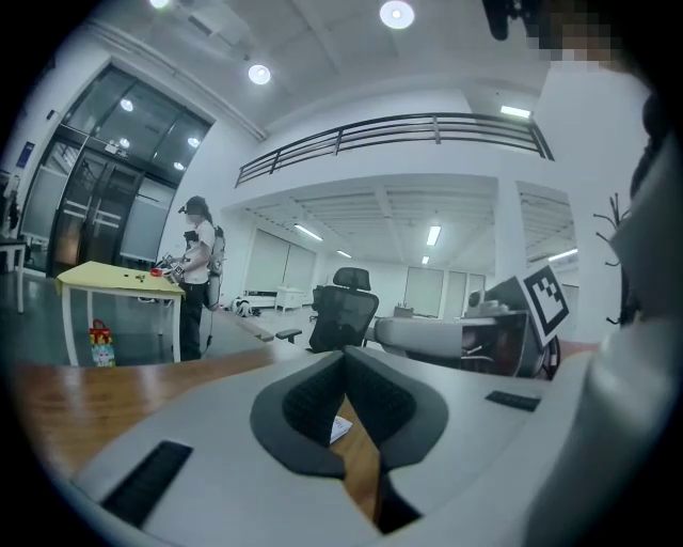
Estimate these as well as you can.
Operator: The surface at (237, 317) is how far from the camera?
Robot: 319 cm
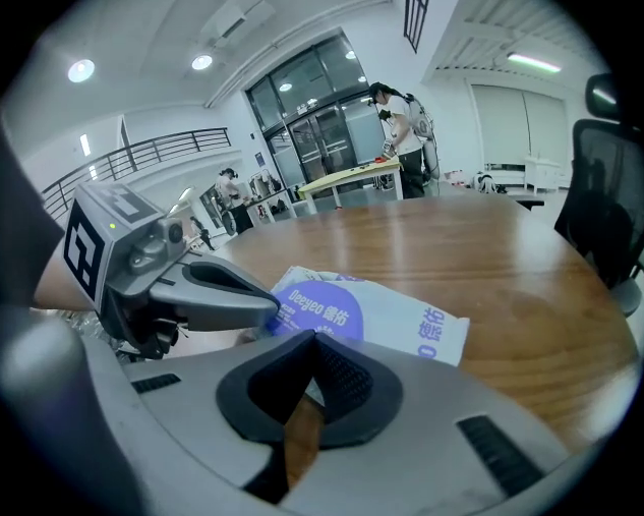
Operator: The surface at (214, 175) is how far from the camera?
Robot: 477 cm
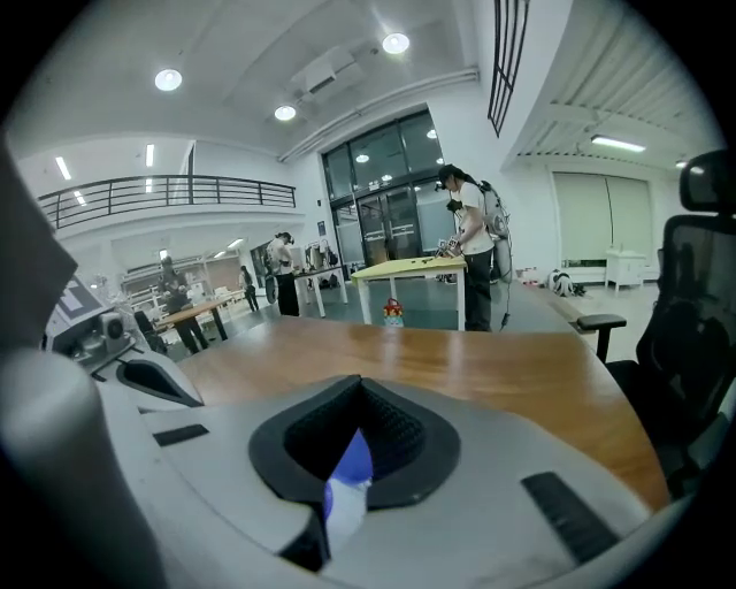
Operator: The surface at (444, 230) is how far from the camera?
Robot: 384 cm
